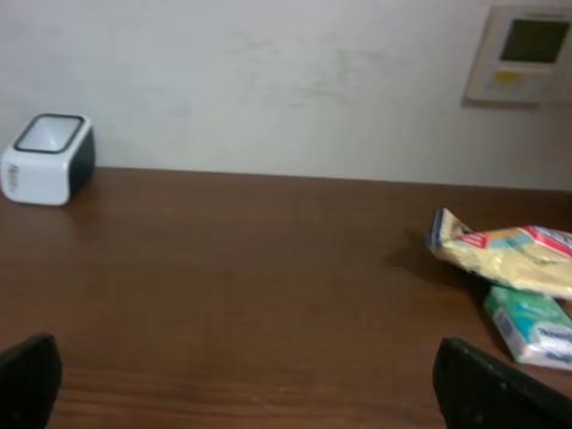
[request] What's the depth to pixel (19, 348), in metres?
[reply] ~0.076 metres
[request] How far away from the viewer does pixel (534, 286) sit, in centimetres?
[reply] ~38.6 centimetres
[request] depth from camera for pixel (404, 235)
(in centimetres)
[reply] ~51.2 centimetres
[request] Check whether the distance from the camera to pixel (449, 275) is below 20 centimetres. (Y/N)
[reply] N
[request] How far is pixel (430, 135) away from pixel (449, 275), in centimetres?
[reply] ~27.5 centimetres
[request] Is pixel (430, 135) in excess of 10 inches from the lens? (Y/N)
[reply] Y
